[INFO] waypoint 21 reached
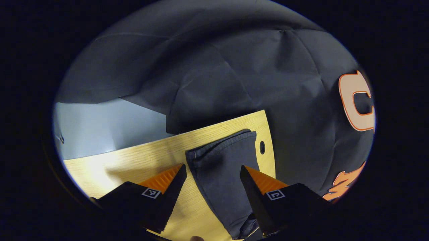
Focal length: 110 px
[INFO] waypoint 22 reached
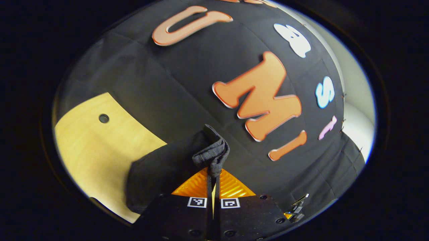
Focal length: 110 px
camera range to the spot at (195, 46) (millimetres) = 288
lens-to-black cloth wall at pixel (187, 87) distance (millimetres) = 388
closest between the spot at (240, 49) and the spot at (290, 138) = spot at (240, 49)
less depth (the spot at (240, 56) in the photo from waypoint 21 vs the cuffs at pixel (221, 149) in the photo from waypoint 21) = cuffs at pixel (221, 149) in the photo from waypoint 21
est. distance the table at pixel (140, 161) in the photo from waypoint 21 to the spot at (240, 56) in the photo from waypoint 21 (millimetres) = 545
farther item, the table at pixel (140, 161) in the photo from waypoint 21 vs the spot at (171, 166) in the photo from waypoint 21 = spot at (171, 166) in the photo from waypoint 21
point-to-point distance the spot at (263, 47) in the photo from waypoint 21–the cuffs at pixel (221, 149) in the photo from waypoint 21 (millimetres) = 495
